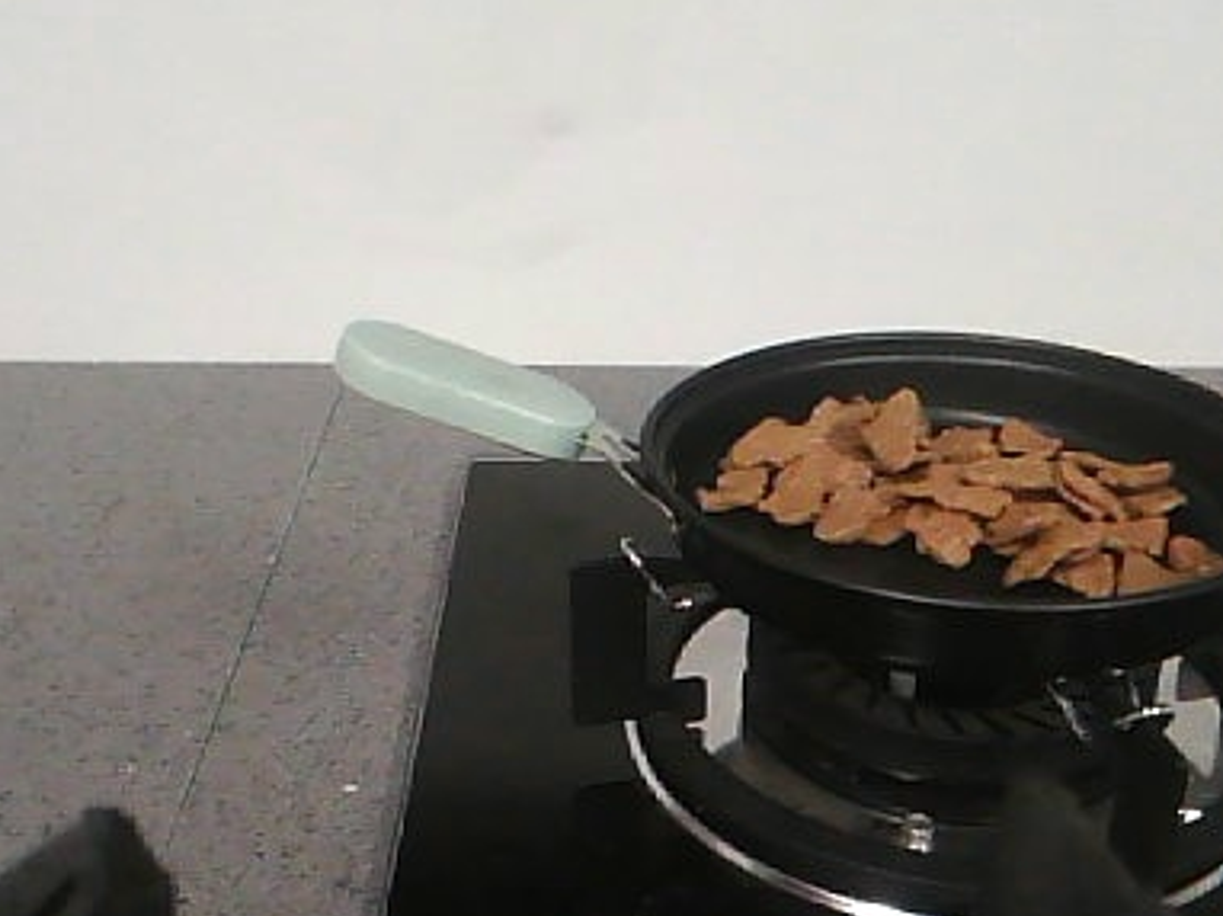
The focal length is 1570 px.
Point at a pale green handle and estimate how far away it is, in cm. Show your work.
Location: (395, 366)
Opposite edges: (338, 346), (590, 430)
Apparent span = sqrt((590 - 338)^2 + (430 - 346)^2) = 266 px
Actual span ≈ 6.4 cm
Distance from the camera = focal length * actual span / apparent span = 1570 * 6.4 / 266 = 37.8 cm
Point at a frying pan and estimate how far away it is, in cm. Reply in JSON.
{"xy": [878, 606], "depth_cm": 33.9}
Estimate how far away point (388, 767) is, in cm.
43.8
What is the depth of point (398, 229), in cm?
65.3
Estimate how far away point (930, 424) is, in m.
0.472
